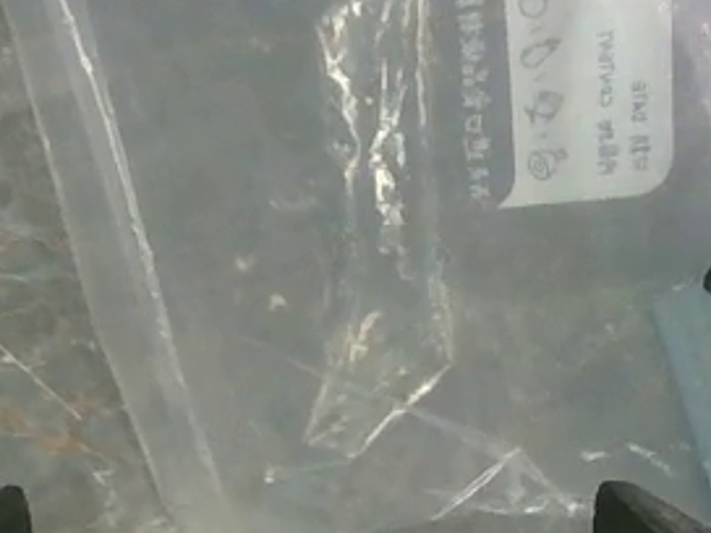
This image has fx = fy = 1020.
Between the spot at (100, 474) and the spot at (443, 526), the one closer to the camera is the spot at (100, 474).
The spot at (84, 367) sits 40 cm from the camera.
The spot at (43, 484) lies at roughly 37 cm from the camera.
